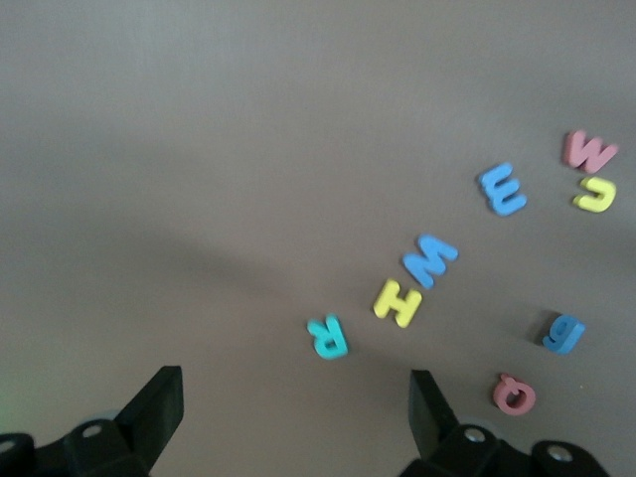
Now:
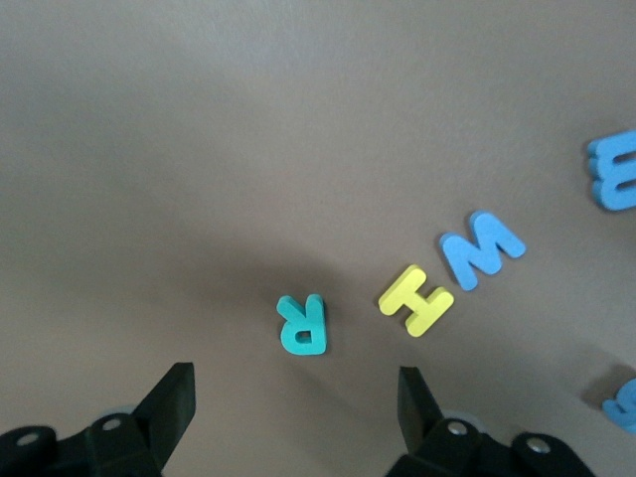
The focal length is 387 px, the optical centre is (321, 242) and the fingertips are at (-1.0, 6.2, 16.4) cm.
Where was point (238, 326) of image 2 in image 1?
[284, 347]
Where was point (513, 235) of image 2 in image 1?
[447, 245]
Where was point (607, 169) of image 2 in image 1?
[493, 191]
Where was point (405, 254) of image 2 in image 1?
[383, 274]
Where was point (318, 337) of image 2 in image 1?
[341, 343]
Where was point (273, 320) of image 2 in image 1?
[307, 337]
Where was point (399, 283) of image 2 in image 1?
[384, 294]
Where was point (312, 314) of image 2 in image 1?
[332, 328]
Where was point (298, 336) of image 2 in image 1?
[327, 345]
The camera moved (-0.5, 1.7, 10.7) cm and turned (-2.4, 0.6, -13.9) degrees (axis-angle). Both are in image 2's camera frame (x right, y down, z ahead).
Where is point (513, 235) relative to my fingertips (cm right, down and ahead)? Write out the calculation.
Same point in image 1: (447, 245)
Lens distortion: small
Corrected for the turn = (447, 245) rotated by (2.4, -0.6, 13.9) degrees = (440, 259)
Shift in x = 440 - 513 = -73 px
Pixels from centre = 440 - 321 = 119 px
Depth = (focal length * move right - pixels from centre * move ahead) / shift = (387 * (-0.5) - 119 * 10.7) / (-73) = (-193.5 - 1273.3) / (-73) = -1466.8 / (-73) = 20.1 cm
Right of the camera = (x - centre x) * depth / focal length = (513 - 321) * 20.1 / 387 = 10.0 cm
Down from the camera = (y - centre y) * depth / focal length = (235 - 242) * 20.1 / 387 = -0.4 cm
Offset = (right, down, depth) - fingertips = (10.0, -0.4, 20.1) - (-1.0, 6.2, 16.4) = (11.0, -6.6, 3.7) cm
Between the fingers? no
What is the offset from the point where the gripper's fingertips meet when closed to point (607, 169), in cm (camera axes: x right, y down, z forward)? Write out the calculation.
Same point in image 1: (493, 191)
Lens distortion: small
Corrected for the turn = (493, 191) rotated by (2.4, -0.6, 13.9) degrees = (498, 217)
Shift in x = 498 - 607 = -109 px
Pixels from centre = 498 - 321 = 177 px
Depth = (focal length * move right - pixels from centre * move ahead) / shift = (387 * (-0.5) - 177 * 10.7) / (-109) = (-193.5 - 1893.9) / (-109) = -2087.4 / (-109) = 19.2 cm
Right of the camera ~ 14.4 cm
Down from the camera ~ -3.7 cm
Offset = (right, down, depth) - fingertips = (14.4, -3.7, 19.2) - (-1.0, 6.2, 16.4) = (15.4, -9.9, 2.8) cm
Between the fingers? no
